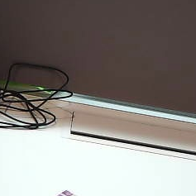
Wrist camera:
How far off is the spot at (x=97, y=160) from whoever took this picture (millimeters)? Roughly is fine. About 519 millimeters.
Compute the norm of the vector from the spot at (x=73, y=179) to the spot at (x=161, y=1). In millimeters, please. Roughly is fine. About 335 millimeters.
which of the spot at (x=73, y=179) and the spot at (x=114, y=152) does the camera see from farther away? The spot at (x=114, y=152).
